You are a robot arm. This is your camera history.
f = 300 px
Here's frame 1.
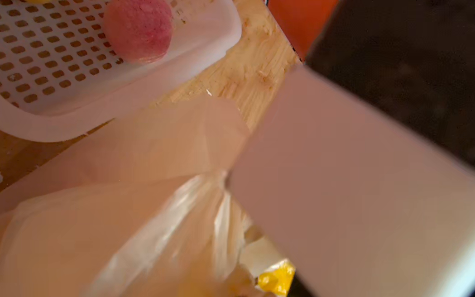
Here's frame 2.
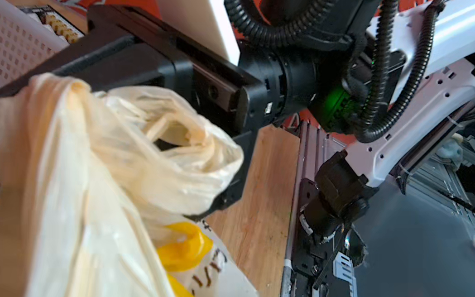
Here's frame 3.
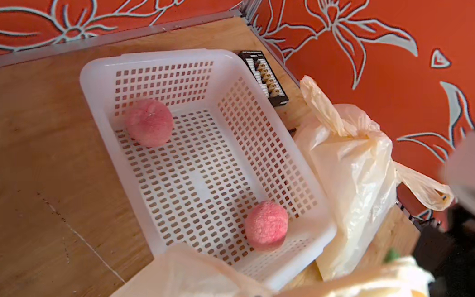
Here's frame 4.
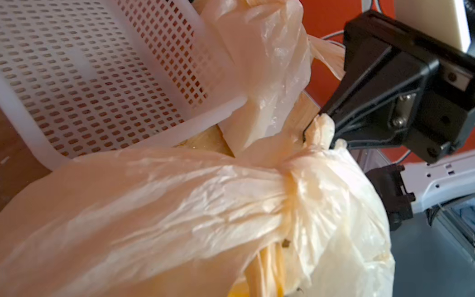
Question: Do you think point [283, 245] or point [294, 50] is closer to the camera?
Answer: point [283, 245]

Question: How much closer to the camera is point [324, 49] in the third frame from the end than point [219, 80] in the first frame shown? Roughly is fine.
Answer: 29 cm

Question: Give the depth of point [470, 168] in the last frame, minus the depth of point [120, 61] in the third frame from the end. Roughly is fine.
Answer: 29 cm

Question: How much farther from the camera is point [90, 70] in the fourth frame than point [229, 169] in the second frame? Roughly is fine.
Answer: 32 cm

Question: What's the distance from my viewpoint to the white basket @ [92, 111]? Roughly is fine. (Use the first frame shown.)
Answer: about 21 cm

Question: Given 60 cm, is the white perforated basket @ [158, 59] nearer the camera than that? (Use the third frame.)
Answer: yes

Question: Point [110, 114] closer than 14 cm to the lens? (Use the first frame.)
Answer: no

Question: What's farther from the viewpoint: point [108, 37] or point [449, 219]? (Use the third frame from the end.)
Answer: point [449, 219]

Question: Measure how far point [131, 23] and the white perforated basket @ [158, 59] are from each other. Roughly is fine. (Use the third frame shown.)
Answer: about 22 cm

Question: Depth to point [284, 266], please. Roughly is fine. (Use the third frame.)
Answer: about 39 cm

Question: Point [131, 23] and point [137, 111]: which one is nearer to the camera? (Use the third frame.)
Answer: point [137, 111]

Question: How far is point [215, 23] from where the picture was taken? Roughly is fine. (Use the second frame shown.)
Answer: about 13 cm

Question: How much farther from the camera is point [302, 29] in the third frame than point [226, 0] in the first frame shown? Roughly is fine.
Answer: 44 cm

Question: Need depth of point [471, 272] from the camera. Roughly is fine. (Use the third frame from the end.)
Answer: about 63 cm

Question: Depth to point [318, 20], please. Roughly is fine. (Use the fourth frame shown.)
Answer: about 70 cm

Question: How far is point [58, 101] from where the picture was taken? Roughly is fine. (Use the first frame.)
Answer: about 29 cm

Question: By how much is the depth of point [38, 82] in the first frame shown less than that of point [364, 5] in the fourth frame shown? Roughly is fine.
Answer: 35 cm

